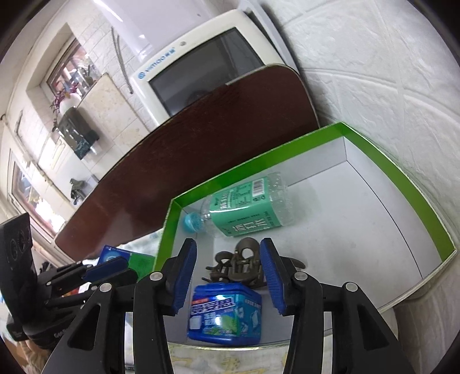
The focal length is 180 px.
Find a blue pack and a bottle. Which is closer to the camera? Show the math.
Blue pack: pixel (226, 312), depth ≈ 11.9 cm
Bottle: pixel (259, 204), depth ≈ 18.7 cm
Compare the depths: 11.9 < 18.7
Answer: blue pack
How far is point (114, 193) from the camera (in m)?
0.270
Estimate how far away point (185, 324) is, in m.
0.173
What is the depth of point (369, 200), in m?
0.164
